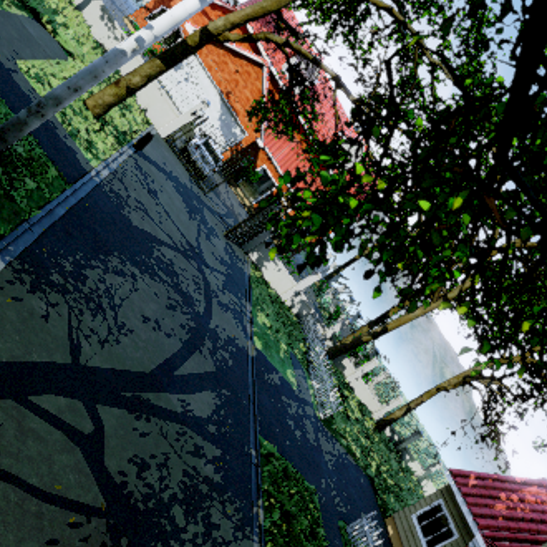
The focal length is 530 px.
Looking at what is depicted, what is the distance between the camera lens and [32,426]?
7.22 meters

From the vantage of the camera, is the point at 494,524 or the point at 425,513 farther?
the point at 425,513

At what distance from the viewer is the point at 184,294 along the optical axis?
51.8ft

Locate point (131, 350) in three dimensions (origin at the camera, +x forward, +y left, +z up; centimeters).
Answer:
(1089, 272, -159)

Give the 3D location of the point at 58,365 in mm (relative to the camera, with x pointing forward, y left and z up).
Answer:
(8573, 3203, -1470)

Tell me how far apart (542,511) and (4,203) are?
64.6ft

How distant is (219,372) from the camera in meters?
14.4

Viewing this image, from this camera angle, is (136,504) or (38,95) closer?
(136,504)

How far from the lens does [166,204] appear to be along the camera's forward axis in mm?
19928

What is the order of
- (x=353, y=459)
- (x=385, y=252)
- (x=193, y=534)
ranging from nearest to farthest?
(x=385, y=252) → (x=193, y=534) → (x=353, y=459)

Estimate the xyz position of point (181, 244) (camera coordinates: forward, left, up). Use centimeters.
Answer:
(1856, 288, 79)

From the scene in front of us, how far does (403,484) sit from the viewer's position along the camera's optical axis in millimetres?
27400

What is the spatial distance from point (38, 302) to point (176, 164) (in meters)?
17.1

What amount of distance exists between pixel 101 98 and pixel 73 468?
13.3 m

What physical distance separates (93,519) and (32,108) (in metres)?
7.16

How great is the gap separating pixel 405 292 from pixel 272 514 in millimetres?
8196

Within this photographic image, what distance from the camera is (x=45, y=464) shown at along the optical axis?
6.95m

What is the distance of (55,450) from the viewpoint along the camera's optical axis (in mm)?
7275

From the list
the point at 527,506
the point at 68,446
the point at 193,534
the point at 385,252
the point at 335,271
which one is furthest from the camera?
the point at 335,271

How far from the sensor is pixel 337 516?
15.2 m

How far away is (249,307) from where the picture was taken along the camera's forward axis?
22.0m

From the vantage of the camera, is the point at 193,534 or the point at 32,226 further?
the point at 32,226

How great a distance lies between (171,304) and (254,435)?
403 cm
